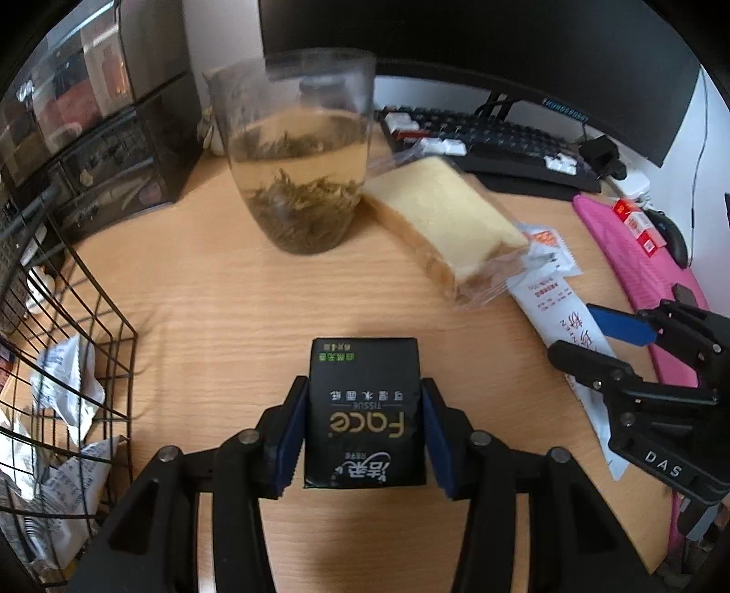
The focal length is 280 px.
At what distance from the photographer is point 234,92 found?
7.9 cm

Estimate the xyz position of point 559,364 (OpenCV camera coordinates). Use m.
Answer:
(0.113, 0.030, 0.129)

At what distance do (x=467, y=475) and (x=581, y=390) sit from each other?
12.6 centimetres

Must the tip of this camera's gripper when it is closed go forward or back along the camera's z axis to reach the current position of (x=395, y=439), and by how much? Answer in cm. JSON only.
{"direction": "back", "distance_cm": 3.2}

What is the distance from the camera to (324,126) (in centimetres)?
10.4

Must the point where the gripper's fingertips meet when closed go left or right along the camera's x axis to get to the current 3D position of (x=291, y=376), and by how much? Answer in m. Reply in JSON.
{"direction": "left", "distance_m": 0.037}

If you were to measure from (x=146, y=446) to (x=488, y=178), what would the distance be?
1.186 feet

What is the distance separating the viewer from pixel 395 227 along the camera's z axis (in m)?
0.187

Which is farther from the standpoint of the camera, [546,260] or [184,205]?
[184,205]

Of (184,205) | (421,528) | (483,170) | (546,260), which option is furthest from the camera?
(483,170)

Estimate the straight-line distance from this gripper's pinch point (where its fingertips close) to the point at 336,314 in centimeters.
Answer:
4.9

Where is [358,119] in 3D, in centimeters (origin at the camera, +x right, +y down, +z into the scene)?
(-0.1, -9.2, 11.2)

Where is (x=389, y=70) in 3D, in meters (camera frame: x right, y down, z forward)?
(0.020, -0.177, 0.150)

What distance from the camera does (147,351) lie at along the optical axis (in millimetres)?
145

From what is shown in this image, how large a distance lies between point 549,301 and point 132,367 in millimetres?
275

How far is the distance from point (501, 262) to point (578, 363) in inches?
3.84

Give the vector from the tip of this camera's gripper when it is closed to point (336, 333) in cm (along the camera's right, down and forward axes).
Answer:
(-1.4, -2.2, 2.6)

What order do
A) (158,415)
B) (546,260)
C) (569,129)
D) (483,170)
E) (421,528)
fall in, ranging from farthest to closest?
(569,129) → (483,170) → (546,260) → (158,415) → (421,528)

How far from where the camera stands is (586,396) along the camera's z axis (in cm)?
12.8

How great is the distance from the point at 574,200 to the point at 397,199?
0.787ft

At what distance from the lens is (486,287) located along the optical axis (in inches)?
6.90

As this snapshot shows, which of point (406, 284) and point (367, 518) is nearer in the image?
point (367, 518)

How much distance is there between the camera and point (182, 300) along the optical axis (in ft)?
0.540

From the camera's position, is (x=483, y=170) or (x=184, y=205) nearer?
(x=184, y=205)

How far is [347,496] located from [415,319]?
0.343 feet

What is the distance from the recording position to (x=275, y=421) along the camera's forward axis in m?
0.085

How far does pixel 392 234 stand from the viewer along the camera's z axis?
7.72 inches
